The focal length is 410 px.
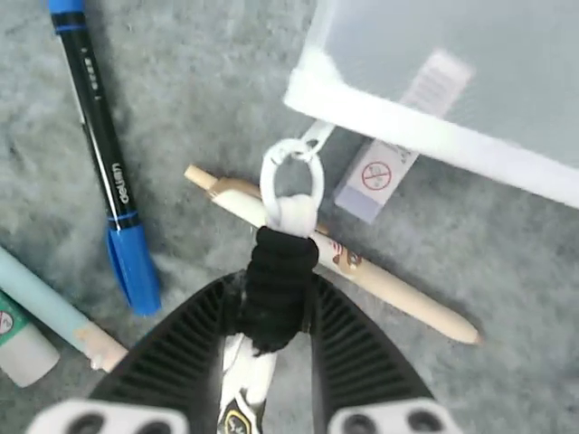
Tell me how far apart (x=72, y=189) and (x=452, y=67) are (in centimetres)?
15.0

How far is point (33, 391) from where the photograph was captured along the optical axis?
201 millimetres

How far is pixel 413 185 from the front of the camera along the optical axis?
15.8cm

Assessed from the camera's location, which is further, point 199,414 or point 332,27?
point 332,27

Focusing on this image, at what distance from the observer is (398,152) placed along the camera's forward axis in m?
0.142

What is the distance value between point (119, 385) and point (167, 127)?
99mm

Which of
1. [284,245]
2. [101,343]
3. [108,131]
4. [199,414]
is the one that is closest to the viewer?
[199,414]

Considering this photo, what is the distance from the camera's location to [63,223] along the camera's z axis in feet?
0.553

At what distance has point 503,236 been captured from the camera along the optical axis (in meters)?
0.164

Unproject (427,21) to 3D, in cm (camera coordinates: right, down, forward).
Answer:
(4.3, -6.6, 13.7)

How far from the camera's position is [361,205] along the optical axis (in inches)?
5.86

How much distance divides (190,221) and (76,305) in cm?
6.8

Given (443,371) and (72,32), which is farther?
(443,371)

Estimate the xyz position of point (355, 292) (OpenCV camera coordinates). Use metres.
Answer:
(0.025, 0.032, 0.176)

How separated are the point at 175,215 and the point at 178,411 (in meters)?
0.099

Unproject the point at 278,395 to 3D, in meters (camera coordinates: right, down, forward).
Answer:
(-0.010, 0.086, 0.198)

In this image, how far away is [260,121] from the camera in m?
0.151

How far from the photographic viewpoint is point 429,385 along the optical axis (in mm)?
192

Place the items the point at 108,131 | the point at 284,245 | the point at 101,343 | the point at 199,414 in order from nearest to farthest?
the point at 199,414, the point at 284,245, the point at 108,131, the point at 101,343

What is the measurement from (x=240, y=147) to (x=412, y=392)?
10.5 cm

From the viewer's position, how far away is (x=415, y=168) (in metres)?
0.155

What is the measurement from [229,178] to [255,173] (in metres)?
0.010
